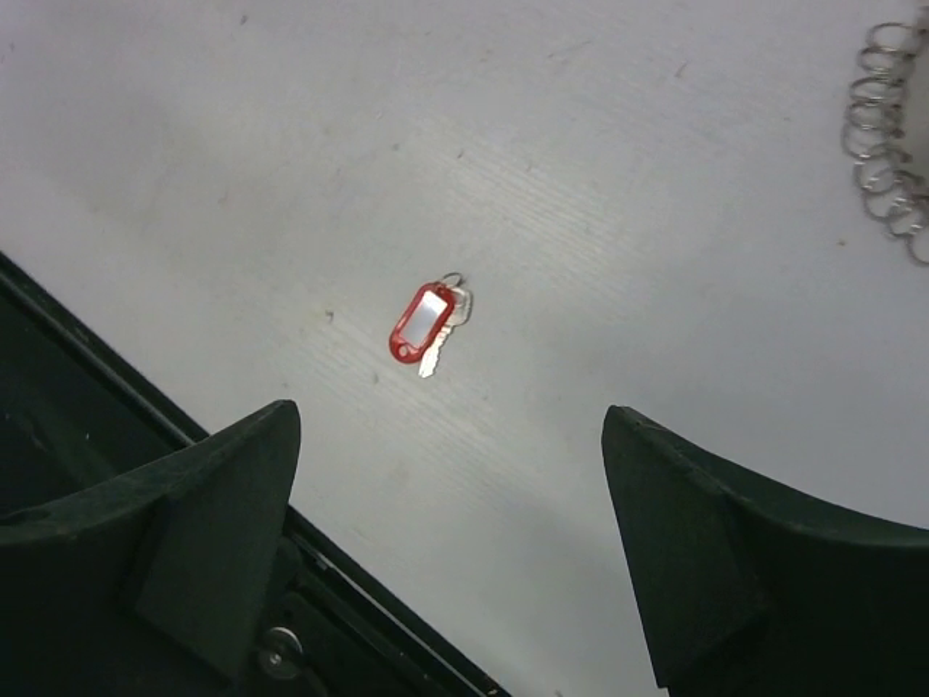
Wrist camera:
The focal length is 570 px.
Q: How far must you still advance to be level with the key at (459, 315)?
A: 12.9 centimeters
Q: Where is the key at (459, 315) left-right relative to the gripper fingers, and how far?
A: 0.2 centimeters right
